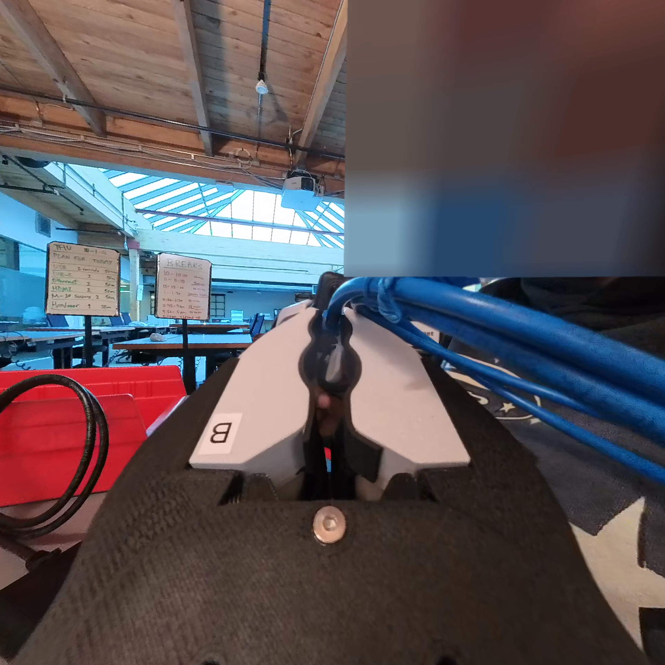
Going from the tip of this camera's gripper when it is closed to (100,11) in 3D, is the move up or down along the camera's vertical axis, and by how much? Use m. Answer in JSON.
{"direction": "up", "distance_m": 2.676}

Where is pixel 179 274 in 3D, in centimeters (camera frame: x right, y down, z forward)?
(-78.1, -29.4, 142.2)

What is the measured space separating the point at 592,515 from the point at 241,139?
16.138 feet

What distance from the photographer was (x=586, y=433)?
119 millimetres

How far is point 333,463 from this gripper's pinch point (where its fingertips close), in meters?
0.131

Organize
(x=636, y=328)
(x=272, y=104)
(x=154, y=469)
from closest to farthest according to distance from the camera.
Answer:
1. (x=154, y=469)
2. (x=636, y=328)
3. (x=272, y=104)

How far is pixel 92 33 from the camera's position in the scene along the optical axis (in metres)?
2.518

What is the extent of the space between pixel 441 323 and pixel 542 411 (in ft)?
0.315

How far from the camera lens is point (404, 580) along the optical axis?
0.141 ft

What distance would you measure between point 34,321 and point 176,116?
4.001 metres

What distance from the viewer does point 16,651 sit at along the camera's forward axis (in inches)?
5.56

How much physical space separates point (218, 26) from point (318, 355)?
141.74 inches

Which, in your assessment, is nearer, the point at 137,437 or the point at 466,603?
the point at 466,603

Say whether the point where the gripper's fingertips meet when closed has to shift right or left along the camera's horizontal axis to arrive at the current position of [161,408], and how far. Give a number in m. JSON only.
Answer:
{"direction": "left", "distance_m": 0.283}

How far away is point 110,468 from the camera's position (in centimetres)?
28.6

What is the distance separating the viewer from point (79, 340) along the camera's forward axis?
3274mm

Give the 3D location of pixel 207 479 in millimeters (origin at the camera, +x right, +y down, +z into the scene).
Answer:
(-27, 32, 60)

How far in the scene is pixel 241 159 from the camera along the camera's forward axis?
4.038m

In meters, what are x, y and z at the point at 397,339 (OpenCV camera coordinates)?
(0.024, 0.003, 0.103)

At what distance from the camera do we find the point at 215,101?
3.260 meters

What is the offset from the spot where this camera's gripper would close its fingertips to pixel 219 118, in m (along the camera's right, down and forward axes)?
(-1.428, -2.696, 3.381)

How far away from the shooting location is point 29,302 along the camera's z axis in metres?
4.876

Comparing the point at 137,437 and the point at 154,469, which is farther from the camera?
the point at 137,437

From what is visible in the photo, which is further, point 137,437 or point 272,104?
point 272,104

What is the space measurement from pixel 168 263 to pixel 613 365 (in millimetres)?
1639

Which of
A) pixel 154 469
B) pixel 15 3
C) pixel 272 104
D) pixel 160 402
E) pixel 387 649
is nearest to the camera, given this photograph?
pixel 387 649

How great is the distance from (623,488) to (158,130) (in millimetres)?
5121
